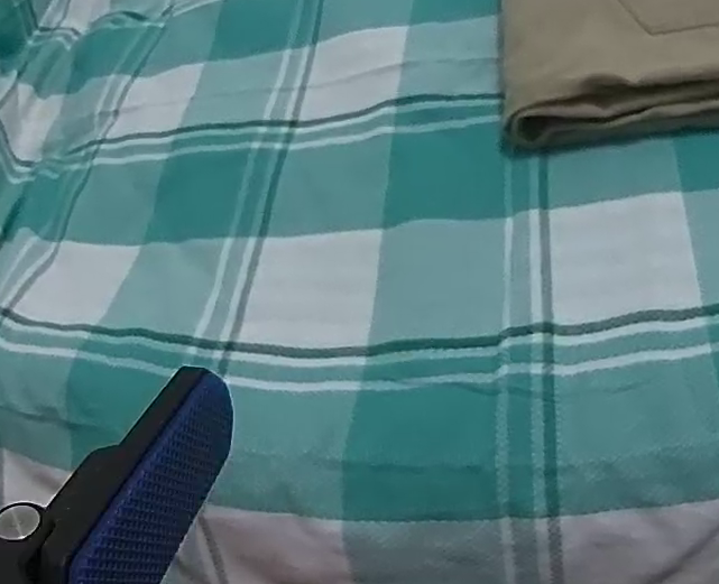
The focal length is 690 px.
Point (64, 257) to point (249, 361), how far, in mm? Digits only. 187
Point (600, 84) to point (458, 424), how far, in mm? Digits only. 207
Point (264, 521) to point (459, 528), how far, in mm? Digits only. 95
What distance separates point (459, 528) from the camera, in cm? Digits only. 29.4
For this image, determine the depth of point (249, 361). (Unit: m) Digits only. 0.373
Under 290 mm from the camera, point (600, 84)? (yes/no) no
